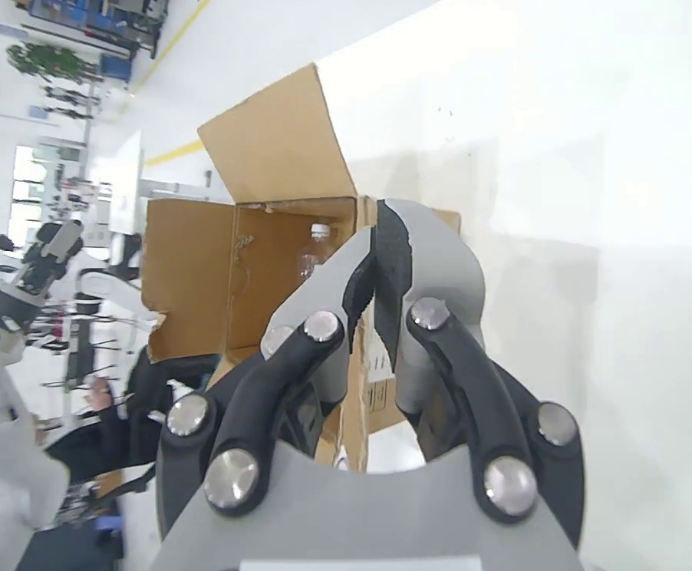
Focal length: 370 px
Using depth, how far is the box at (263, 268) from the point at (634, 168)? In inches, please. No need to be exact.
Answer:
20 in
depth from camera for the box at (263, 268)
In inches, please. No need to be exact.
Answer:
24 in
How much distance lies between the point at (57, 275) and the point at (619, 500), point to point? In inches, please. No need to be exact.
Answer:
25 in
